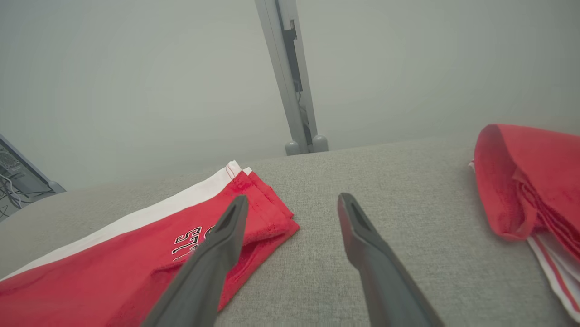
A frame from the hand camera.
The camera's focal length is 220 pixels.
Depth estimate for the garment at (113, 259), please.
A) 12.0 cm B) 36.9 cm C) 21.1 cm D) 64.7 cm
C
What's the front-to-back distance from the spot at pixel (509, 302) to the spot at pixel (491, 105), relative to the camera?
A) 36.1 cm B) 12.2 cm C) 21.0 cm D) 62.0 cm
A
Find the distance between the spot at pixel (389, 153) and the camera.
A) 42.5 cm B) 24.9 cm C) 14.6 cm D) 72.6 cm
B
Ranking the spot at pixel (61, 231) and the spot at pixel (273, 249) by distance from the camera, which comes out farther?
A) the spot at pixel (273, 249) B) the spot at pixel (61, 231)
B
